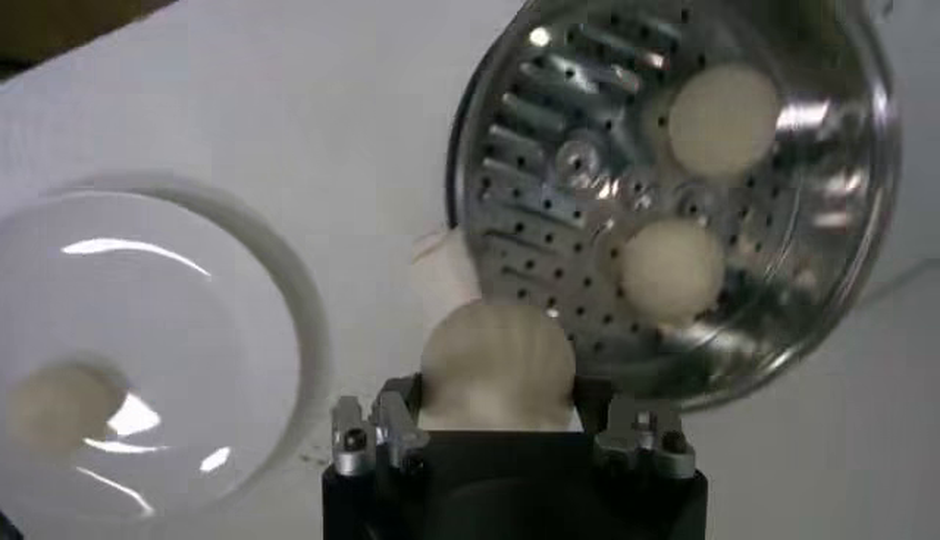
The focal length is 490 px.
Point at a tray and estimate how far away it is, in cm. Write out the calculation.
Pixel: (588, 162)
Endpoints: (447, 206), (893, 206)
Span in the image = 893 − 447 = 446 px
Physical span ≈ 30.4 cm
Depth = focal length × physical span ÷ span in the image = 490 × 30.4 ÷ 446 = 33.4 cm
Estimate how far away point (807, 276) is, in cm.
35.6
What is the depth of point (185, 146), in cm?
44.5
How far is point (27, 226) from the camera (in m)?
0.418
